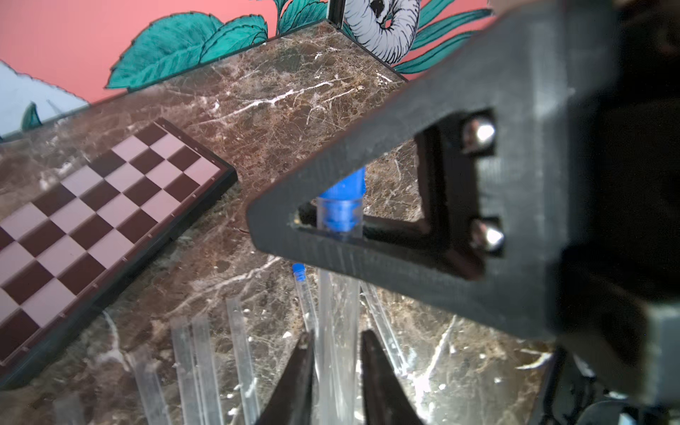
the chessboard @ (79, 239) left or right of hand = left
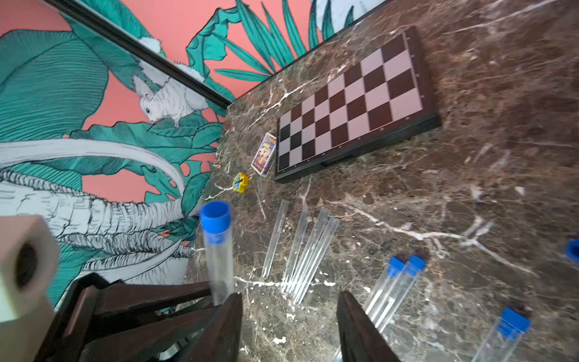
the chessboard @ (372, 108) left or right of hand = right
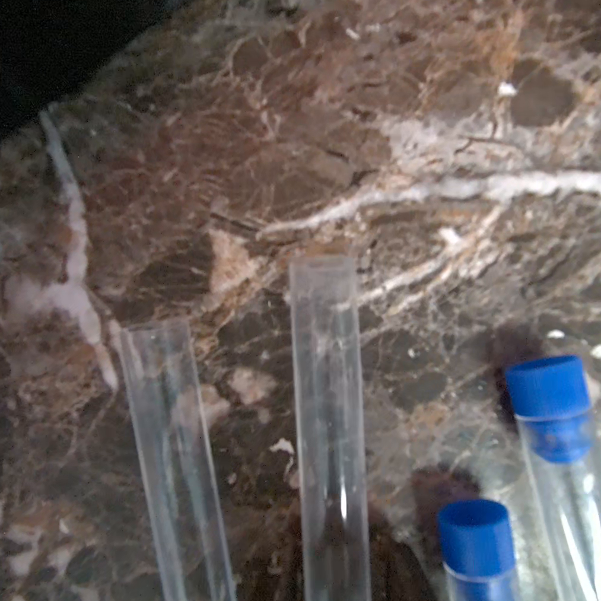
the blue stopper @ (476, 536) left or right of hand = right
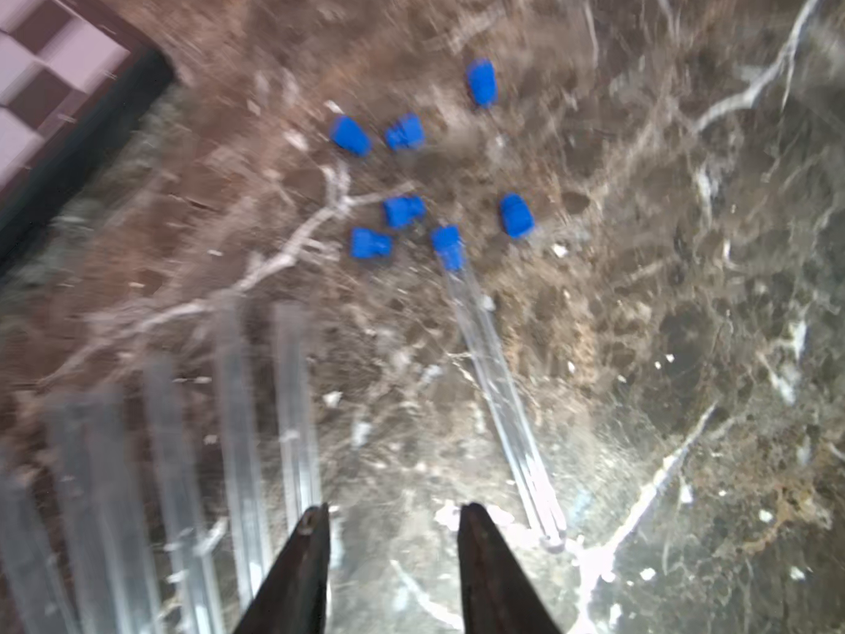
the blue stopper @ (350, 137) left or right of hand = left
